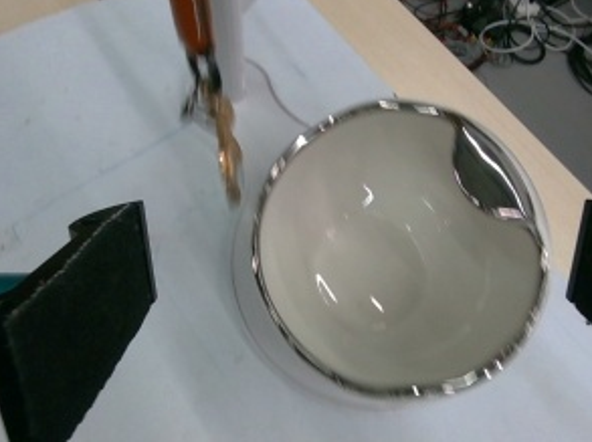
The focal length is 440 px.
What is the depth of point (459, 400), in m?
0.25
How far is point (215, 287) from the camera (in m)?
0.26
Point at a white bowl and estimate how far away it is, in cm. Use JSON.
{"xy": [392, 249], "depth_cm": 25.9}
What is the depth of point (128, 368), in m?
0.24
